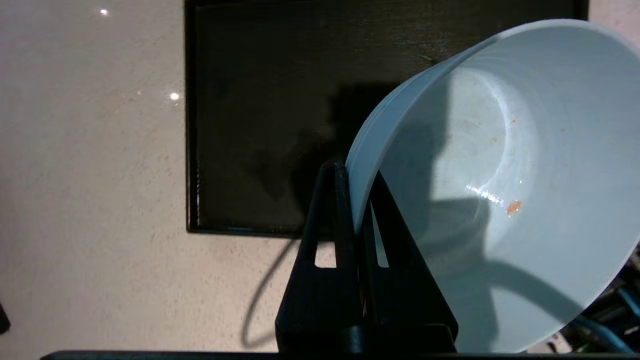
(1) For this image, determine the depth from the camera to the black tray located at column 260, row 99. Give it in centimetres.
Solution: 33.7cm
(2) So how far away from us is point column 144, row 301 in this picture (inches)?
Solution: 14.7in
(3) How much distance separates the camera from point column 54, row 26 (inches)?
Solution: 15.3in
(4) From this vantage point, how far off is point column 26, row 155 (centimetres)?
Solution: 40.2cm
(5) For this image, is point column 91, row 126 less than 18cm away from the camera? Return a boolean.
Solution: false
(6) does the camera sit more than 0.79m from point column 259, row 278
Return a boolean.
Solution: false
